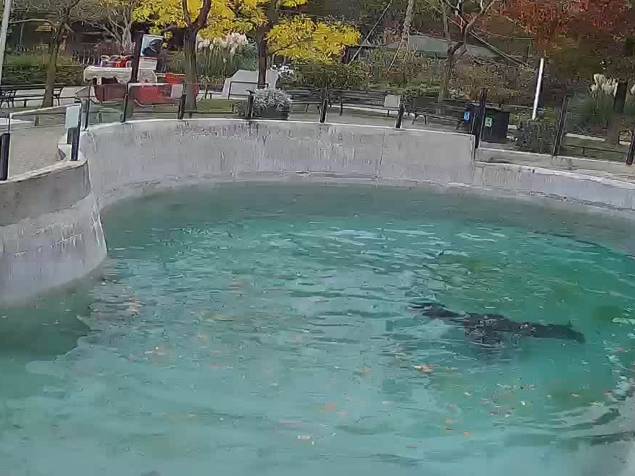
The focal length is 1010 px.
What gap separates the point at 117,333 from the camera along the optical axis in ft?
36.4

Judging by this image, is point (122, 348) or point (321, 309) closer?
point (122, 348)

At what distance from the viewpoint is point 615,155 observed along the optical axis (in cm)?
2219

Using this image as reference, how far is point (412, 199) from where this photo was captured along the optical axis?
20.3 meters

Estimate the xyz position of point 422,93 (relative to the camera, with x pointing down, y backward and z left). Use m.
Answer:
(-4.03, -28.01, -2.94)

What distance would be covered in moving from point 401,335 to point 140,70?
618 inches

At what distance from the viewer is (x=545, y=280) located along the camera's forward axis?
15.0 meters

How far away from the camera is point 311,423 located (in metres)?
9.14

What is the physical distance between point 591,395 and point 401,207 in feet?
30.3

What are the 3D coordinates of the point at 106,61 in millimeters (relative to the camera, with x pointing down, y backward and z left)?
(-5154, -28983, 6168)

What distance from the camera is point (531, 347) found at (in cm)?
1196

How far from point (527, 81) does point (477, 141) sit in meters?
10.4

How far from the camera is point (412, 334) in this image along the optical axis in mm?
12075

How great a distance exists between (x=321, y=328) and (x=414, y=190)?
9525mm

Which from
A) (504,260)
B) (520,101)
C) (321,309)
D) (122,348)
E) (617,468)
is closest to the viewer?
(617,468)

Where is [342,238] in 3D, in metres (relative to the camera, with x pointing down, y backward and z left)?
(0.01, -16.40, -0.41)

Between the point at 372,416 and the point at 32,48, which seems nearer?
the point at 372,416

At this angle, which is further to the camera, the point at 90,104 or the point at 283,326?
the point at 90,104

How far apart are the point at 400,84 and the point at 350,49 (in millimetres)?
5074

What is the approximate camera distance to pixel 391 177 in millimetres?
21308

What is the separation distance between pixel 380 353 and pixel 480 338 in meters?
1.50

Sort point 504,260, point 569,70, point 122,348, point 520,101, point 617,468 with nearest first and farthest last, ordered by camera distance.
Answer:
point 617,468
point 122,348
point 504,260
point 569,70
point 520,101

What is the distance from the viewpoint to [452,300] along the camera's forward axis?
44.6ft
